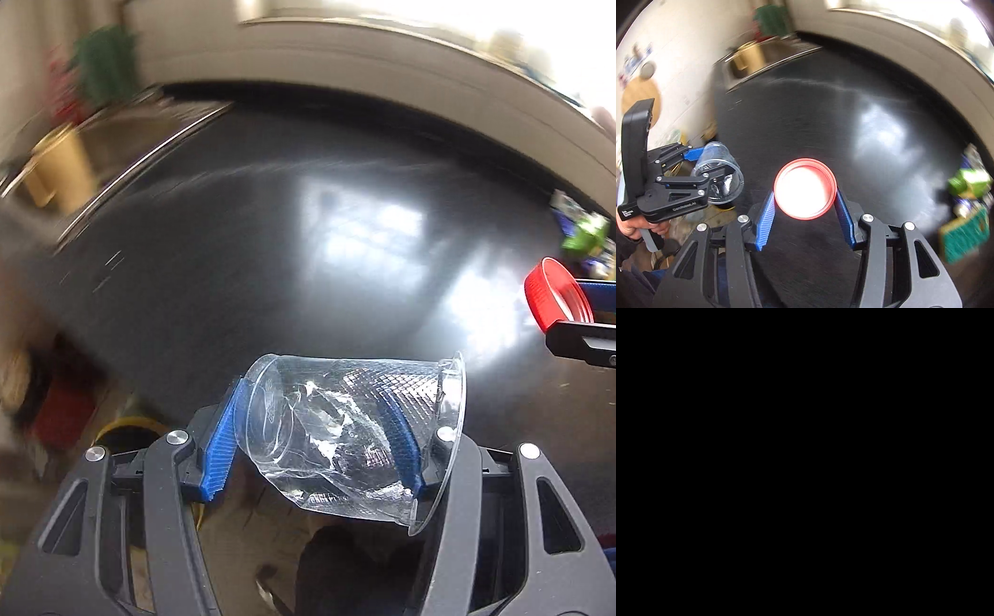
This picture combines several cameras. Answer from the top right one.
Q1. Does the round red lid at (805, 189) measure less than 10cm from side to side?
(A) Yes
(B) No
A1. A

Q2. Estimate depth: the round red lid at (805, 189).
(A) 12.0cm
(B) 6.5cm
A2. A

